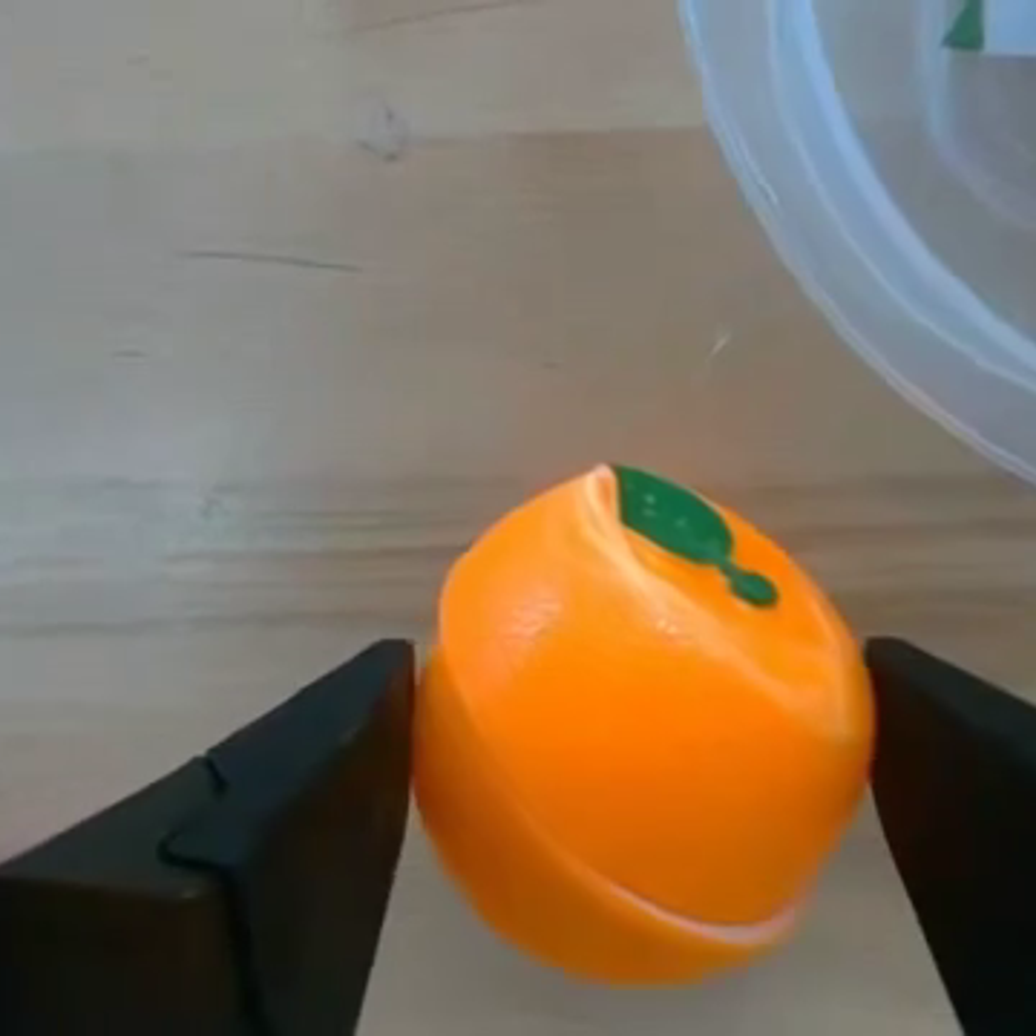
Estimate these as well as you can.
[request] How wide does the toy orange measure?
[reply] 4.8 centimetres.
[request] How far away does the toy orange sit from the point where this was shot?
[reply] 9.1 centimetres.
